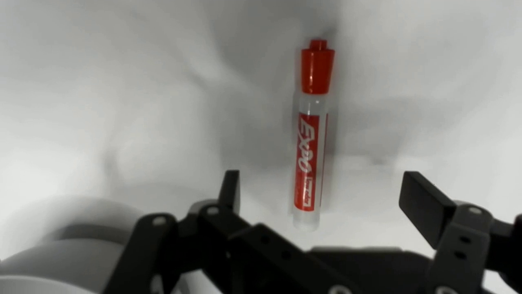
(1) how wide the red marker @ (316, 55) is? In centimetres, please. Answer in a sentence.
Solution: The true width of the red marker @ (316, 55) is 1.8 cm.
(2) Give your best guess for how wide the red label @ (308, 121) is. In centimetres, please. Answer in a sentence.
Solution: The red label @ (308, 121) measures 1.3 cm across.
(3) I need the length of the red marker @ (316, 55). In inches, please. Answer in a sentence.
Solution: The maximum extent of the red marker @ (316, 55) is roughly 4.8 in.
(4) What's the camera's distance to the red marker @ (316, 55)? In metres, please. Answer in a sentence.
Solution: The red marker @ (316, 55) appears at a camera distance of 0.163 m.
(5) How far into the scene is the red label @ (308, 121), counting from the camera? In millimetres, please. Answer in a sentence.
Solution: Seen from the camera, the red label @ (308, 121) lies at a depth of 179 mm.
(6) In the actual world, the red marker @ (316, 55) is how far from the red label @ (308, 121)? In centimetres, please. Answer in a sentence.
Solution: The distance of the red marker @ (316, 55) from the red label @ (308, 121) is about 3.8 cm.
